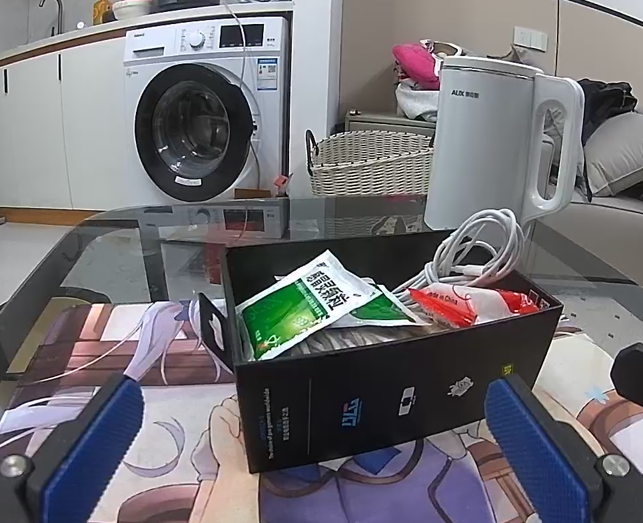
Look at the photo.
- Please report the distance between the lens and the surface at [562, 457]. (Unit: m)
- 0.065 metres
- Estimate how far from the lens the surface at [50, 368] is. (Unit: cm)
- 23.7 centimetres
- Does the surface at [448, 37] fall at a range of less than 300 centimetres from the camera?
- yes
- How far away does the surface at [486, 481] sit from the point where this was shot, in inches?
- 7.0 inches
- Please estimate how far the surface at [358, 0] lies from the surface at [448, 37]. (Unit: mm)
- 440 millimetres
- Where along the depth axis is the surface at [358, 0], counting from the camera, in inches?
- 61.8 inches
